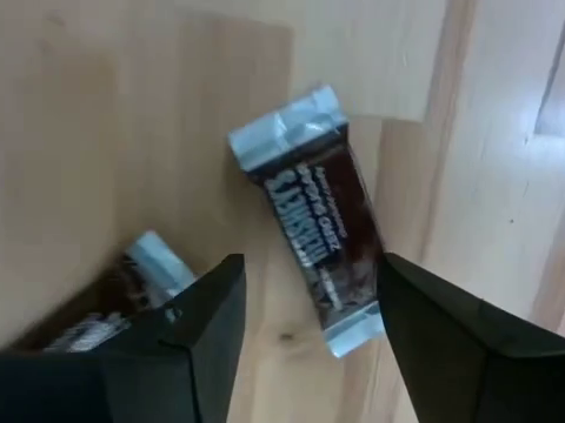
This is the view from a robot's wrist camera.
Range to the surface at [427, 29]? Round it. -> 11 centimetres
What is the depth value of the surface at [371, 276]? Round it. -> 12 centimetres
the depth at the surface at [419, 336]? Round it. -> 8 centimetres
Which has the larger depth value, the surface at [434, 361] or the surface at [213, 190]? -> The surface at [213, 190]
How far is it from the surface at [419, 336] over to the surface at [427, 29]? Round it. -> 8 centimetres
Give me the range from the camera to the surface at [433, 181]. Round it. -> 12 centimetres
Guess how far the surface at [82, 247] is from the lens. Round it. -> 10 centimetres
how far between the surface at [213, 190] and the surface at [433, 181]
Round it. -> 7 centimetres
